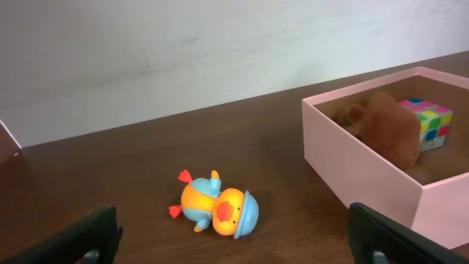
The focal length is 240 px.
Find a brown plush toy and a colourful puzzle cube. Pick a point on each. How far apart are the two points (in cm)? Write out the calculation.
Brown plush toy: pixel (385, 123), depth ≈ 28.0 cm
Colourful puzzle cube: pixel (434, 114), depth ≈ 30.7 cm
Offset across the image ≈ 8.3 cm
Depth offset = 30.7 - 28.0 = 2.7 cm
Total distance = √(offset across the image² + depth offset²) = √(8.3² + 2.7²) = 8.7 cm
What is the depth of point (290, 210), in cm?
29.5
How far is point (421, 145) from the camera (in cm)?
32.0
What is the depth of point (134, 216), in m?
0.34
